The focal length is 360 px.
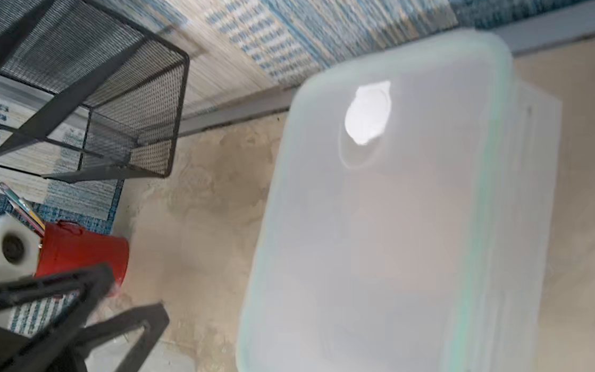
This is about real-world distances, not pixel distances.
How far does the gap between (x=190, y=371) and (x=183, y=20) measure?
1.105ft

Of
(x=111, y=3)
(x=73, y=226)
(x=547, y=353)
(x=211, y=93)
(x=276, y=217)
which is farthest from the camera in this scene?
(x=73, y=226)

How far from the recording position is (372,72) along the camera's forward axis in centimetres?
21.2

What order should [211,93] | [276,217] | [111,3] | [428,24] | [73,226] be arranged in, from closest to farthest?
1. [276,217]
2. [428,24]
3. [111,3]
4. [211,93]
5. [73,226]

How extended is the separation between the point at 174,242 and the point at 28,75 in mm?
310

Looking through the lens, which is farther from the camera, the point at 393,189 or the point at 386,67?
the point at 386,67

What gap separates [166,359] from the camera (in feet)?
1.34

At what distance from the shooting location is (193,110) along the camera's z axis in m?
0.55

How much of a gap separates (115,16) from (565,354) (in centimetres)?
39.4

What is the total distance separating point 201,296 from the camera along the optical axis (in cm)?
39.8

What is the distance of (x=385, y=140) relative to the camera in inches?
7.57

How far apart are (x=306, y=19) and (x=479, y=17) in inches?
5.36

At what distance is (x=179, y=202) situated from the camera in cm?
49.3

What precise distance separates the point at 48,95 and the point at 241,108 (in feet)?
1.18

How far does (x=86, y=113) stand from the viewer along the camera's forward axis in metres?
0.62

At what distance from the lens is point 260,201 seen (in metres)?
0.37

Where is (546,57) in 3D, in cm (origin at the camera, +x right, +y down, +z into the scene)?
(15.0, -7.1, 22.3)

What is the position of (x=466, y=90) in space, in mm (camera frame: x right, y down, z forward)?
(77, -40, 168)

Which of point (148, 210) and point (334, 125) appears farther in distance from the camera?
point (148, 210)

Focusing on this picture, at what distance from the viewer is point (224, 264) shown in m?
0.39

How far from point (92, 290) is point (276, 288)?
0.332 ft

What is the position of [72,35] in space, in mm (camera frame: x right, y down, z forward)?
(-251, -155, 410)

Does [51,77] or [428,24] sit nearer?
[428,24]
